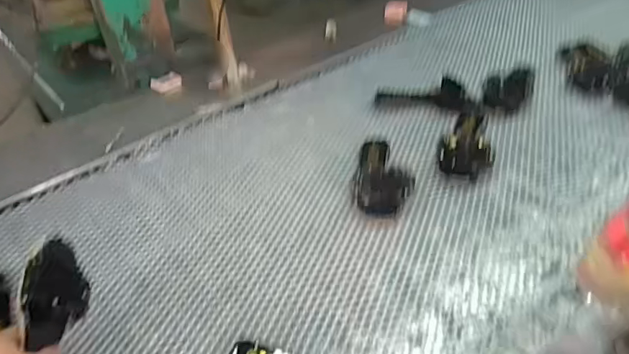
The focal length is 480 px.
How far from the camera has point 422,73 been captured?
1249mm

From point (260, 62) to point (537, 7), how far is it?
105.0cm

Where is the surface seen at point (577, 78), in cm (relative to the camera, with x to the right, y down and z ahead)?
(64.4, -24.2, 118.2)

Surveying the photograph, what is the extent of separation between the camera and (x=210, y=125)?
111.9cm

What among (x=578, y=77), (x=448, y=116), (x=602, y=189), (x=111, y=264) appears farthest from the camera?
(x=578, y=77)

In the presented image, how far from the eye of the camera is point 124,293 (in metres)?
0.760

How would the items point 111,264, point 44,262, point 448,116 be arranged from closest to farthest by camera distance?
point 44,262 → point 111,264 → point 448,116

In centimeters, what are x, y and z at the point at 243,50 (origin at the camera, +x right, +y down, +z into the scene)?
(-31.1, -55.4, 211.7)

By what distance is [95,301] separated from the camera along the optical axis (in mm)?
742

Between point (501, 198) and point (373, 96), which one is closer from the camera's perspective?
point (501, 198)

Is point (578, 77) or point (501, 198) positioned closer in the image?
point (501, 198)

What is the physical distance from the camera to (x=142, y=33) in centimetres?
120.7

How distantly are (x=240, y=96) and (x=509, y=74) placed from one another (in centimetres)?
68.3

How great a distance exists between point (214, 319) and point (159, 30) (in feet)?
2.701

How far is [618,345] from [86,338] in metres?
0.723

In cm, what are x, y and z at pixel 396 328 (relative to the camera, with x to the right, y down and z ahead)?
(11.7, 21.6, 68.7)

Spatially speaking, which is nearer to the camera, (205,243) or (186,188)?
(205,243)

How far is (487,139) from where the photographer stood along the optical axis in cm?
101.1

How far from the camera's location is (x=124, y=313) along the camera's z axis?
0.734 metres

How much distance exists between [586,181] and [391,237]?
398 millimetres

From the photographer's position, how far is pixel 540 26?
145.7 centimetres

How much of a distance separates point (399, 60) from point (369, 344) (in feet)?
2.835

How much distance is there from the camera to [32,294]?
0.570 meters
